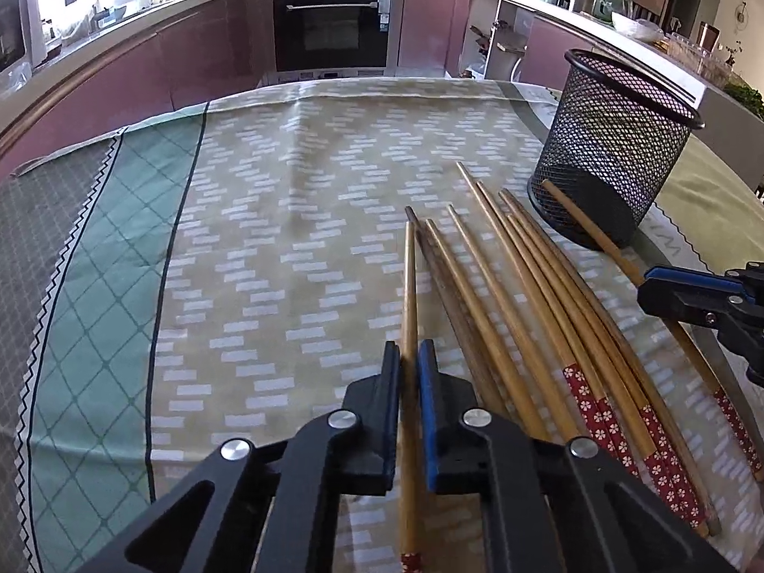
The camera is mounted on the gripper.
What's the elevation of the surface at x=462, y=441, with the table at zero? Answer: 1.7 inches.
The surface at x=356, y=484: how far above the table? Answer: 1.8 inches.
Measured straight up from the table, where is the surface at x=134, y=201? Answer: 0.0 inches.
